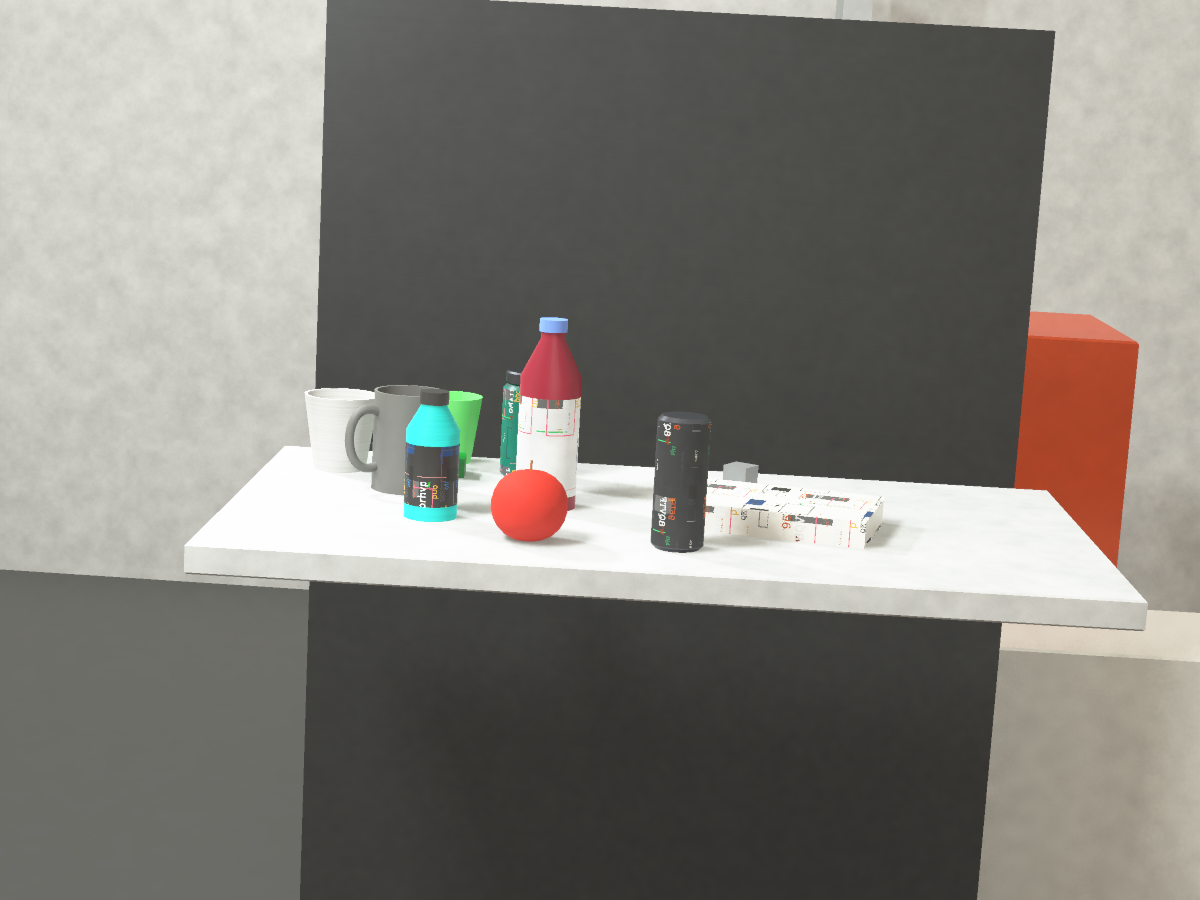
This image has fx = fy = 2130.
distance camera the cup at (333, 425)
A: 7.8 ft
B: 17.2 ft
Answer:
A
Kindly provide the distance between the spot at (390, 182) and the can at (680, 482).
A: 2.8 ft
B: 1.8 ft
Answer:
A
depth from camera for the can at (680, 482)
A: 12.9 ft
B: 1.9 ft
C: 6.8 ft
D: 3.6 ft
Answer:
C
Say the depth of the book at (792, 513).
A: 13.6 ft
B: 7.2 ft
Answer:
B
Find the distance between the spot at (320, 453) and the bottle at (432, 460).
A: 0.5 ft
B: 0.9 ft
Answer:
B
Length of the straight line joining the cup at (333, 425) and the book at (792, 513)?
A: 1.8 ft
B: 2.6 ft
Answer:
A
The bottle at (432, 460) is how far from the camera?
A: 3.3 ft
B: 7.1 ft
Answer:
B
